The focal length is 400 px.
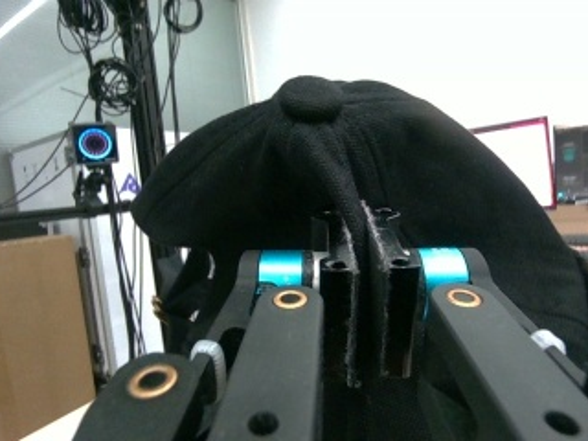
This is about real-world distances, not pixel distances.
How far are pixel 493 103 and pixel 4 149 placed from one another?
2.739 meters

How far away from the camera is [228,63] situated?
3.208 m

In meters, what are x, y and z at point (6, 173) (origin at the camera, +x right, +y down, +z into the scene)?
(-1.606, -0.262, 2.280)

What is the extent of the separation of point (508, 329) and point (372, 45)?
2769mm

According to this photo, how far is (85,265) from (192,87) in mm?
1637

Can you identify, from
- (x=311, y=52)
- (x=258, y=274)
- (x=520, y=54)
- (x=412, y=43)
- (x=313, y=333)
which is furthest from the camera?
(x=311, y=52)

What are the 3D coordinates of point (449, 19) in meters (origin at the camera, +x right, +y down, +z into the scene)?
(0.891, -1.155, 2.239)

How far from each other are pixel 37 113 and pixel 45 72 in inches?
10.04

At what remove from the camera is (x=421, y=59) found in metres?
2.370

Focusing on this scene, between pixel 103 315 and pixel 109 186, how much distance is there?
2.622 ft

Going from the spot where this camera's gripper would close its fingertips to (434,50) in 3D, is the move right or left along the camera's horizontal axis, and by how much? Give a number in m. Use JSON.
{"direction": "right", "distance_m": 0.817}

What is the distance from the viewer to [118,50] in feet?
4.469

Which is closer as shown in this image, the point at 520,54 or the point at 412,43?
the point at 520,54

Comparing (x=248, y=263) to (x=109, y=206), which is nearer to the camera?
(x=248, y=263)

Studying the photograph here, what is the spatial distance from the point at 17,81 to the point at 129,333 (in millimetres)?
1842

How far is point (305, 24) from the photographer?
2.811m

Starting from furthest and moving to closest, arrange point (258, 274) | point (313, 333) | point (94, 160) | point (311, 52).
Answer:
point (311, 52)
point (94, 160)
point (258, 274)
point (313, 333)

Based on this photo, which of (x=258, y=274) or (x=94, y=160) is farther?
(x=94, y=160)

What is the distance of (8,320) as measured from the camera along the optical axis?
1.575 meters

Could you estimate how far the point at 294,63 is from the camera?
2.917m

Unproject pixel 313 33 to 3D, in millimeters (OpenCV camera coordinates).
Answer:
(137, -1308, 2784)

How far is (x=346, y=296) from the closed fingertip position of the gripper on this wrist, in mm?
28

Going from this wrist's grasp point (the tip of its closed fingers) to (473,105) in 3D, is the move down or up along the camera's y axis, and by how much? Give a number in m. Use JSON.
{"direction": "up", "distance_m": 0.667}

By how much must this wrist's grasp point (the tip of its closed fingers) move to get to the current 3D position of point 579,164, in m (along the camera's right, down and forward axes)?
(1.079, -0.223, 1.357)

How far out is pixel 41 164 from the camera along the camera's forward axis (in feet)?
6.954

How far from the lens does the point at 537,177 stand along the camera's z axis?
150.0 centimetres

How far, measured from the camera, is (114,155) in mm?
1264
